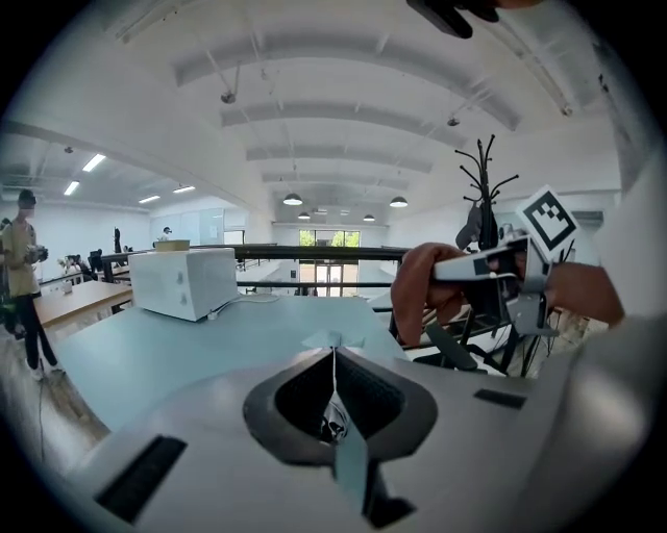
Distance (the surface at (x=385, y=170), the surface at (x=430, y=212)): 2.1m.
camera-to-surface at (x=444, y=357) distance: 0.4m.
the surface at (x=365, y=275) distance from viewpoint: 6.1m.
depth reading for the surface at (x=385, y=170): 4.4m.
